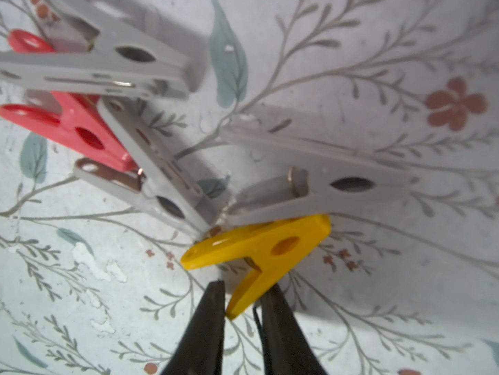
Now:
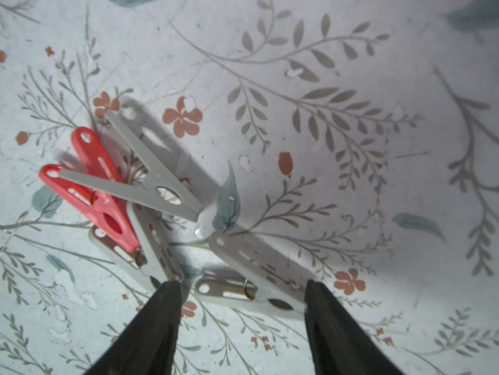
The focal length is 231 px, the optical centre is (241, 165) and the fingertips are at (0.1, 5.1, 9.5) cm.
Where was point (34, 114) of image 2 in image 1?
out of view
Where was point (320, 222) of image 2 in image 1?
[374, 19]
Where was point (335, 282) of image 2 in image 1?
[430, 116]
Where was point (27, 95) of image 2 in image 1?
out of view
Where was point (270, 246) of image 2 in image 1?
[308, 100]
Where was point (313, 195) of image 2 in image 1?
out of view
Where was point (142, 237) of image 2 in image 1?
[129, 142]
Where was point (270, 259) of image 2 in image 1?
[313, 120]
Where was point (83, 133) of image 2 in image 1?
[26, 37]
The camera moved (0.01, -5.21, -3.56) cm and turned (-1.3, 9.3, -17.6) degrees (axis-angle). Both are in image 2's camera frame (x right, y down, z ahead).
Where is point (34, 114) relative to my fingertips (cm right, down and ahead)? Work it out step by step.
Same point in image 1: out of view, so can't triangulate
Depth by eye: about 11.1 cm
Right of the camera: about -10.0 cm
Down from the camera: about -2.3 cm
Offset = (right, down, depth) - fingertips = (-10.0, -2.3, 11.1) - (0.1, 5.1, 9.5) = (-10.1, -7.4, 1.6) cm
Between the fingers? no
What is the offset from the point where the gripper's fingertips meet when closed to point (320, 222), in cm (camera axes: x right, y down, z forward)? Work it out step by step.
Same point in image 1: (374, 19)
Lens distortion: small
Without the rotation = (374, 19) rotated by (1.3, -9.3, 17.6) degrees = (364, 63)
Disparity in y = 63 - 222 = -159 px
Pixels from centre = 63 - 165 = -102 px
Depth = (focal length * move down - pixels from centre * move ahead) / disparity = (231 * (-5.21) - (-102) * (-3.56)) / (-159) = (-1203.51 - 363.12) / (-159) = -1566.63 / (-159) = 9.9 cm
Right of the camera: about 3.4 cm
Down from the camera: about 2.2 cm
Offset = (right, down, depth) - fingertips = (3.4, 2.2, 9.9) - (0.1, 5.1, 9.5) = (3.3, -2.9, 0.4) cm
Between the fingers? no
